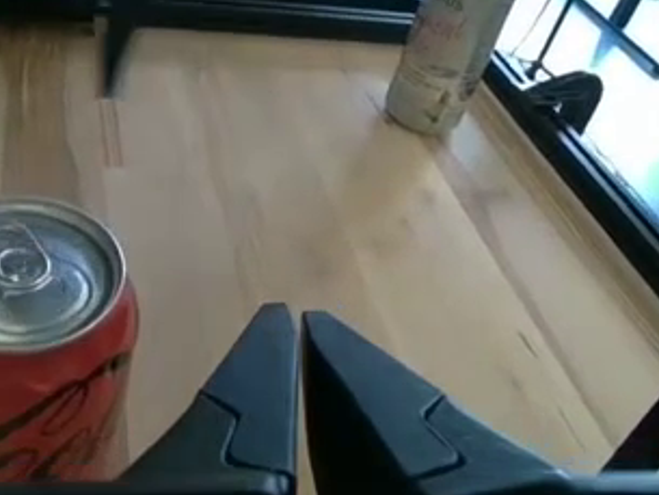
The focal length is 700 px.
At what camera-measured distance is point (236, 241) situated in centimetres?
38.4

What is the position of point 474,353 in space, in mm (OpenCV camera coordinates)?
(72, 54, 374)

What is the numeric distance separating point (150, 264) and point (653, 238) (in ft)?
1.032

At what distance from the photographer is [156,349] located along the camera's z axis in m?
0.319

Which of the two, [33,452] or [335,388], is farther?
[33,452]

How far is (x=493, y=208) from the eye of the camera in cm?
47.1

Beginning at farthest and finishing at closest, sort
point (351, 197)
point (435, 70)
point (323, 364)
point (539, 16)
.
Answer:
point (539, 16)
point (435, 70)
point (351, 197)
point (323, 364)

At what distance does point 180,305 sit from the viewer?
341mm

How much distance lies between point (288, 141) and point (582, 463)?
254mm

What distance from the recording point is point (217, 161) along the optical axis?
1.411 ft

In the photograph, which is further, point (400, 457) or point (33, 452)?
point (33, 452)

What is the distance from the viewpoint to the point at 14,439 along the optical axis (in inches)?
6.82

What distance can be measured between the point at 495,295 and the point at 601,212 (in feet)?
0.422

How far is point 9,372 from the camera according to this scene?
163 mm

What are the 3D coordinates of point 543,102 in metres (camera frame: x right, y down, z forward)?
(0.162, -0.112, 0.557)

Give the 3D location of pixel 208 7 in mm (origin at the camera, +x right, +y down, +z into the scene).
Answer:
(-97, -191, 542)

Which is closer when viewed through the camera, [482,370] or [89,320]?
[89,320]

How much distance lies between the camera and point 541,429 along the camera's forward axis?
351mm

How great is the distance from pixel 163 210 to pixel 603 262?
275 millimetres

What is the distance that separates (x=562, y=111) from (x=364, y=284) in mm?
284

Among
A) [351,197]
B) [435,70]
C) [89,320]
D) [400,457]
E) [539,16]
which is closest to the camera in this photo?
[400,457]

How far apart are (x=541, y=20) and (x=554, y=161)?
293.4 centimetres

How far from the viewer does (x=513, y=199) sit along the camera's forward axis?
19.13 inches
